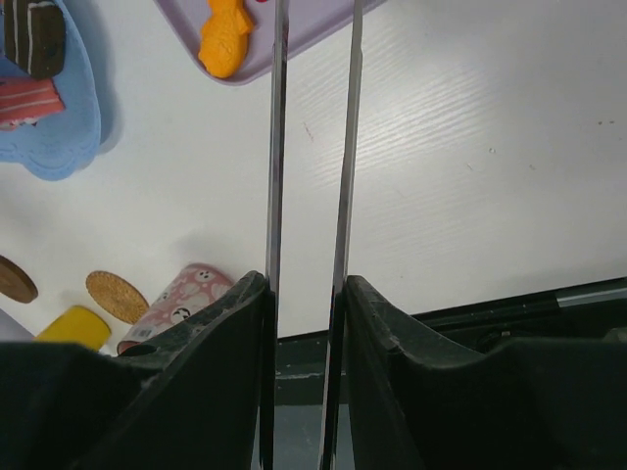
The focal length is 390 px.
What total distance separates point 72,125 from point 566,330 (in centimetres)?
50.4

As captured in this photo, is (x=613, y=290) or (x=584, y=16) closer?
(x=584, y=16)

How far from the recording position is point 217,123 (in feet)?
1.075

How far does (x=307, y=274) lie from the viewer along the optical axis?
405mm

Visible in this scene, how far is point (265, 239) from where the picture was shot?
0.393 m

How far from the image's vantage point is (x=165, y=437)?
5.2 centimetres

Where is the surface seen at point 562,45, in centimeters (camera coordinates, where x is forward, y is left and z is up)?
(21.9, -14.5, 10.7)

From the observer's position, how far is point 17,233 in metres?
0.554

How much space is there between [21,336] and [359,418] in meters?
0.937

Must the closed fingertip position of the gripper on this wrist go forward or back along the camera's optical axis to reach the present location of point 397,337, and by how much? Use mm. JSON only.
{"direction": "back", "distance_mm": 67}

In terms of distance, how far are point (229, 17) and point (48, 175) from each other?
11.44 inches

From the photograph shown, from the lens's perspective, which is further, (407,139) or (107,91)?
(107,91)

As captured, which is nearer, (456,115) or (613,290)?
(456,115)

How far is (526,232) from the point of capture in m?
0.295

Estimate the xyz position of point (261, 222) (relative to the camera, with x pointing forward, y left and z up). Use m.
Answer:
(0.381, 0.049, 0.009)

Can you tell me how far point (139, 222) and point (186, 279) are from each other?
3.47 inches

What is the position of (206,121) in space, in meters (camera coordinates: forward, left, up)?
(0.330, 0.090, 0.095)

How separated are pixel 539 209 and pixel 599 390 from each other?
0.950 ft

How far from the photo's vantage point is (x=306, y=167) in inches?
12.82

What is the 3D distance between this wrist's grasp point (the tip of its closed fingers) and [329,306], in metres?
0.283

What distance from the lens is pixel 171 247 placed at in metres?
0.453

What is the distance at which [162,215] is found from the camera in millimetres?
424

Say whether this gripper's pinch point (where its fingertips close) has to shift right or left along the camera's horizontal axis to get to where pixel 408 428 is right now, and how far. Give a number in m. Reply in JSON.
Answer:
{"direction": "right", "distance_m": 0.018}

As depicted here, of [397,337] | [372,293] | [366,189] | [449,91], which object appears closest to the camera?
[397,337]

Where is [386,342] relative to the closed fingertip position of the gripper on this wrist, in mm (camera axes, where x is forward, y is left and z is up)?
(-71, -18, -4)

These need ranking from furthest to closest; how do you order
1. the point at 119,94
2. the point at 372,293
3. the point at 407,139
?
the point at 119,94
the point at 407,139
the point at 372,293

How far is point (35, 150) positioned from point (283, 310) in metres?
0.326
